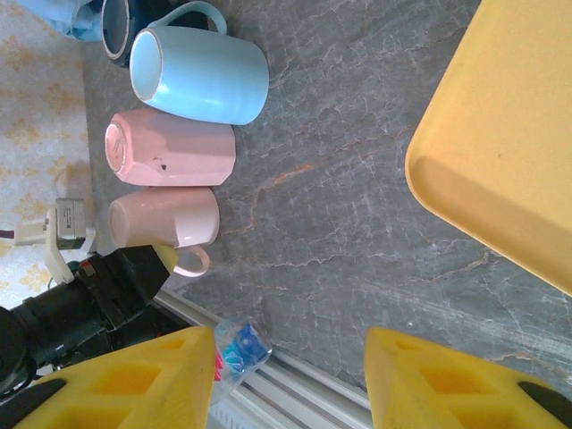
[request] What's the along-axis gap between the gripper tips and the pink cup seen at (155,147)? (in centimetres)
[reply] 24.5
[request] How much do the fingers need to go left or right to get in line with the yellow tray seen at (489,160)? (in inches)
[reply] right: 4.8
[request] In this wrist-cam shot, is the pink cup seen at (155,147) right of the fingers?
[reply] no
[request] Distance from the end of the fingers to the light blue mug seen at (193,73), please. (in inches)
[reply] 9.9
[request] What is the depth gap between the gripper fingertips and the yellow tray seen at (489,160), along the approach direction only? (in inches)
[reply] 5.4
